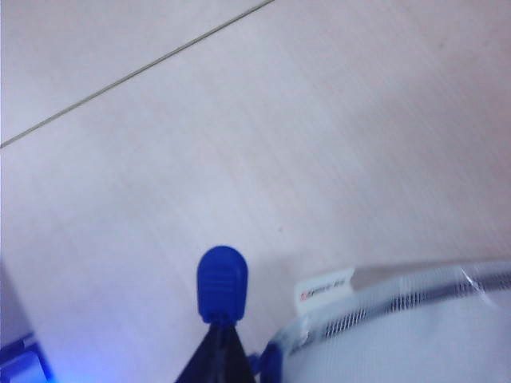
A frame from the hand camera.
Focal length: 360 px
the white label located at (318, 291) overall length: 0.040 metres
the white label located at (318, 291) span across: 0.018 metres
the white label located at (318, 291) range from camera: 0.246 metres
